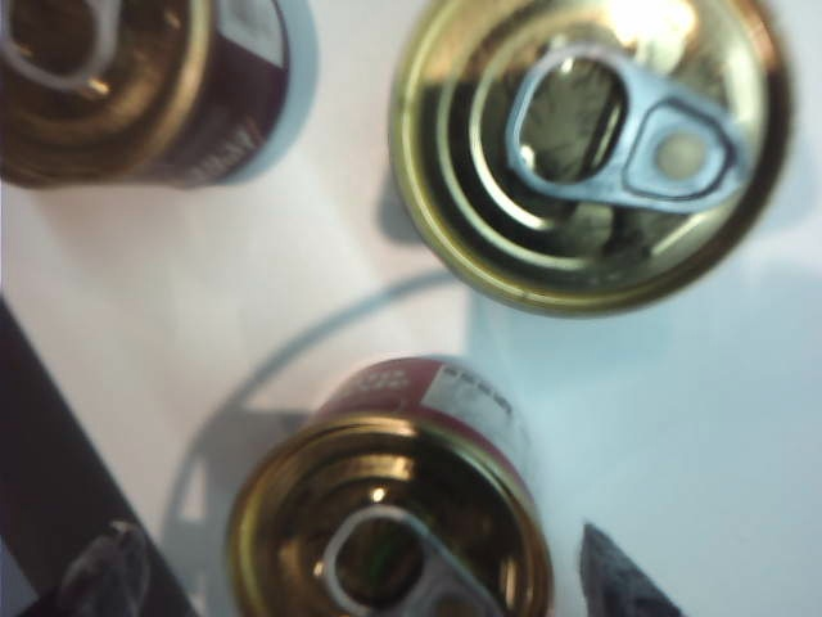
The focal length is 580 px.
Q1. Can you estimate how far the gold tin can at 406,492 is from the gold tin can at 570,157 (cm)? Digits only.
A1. 5.8

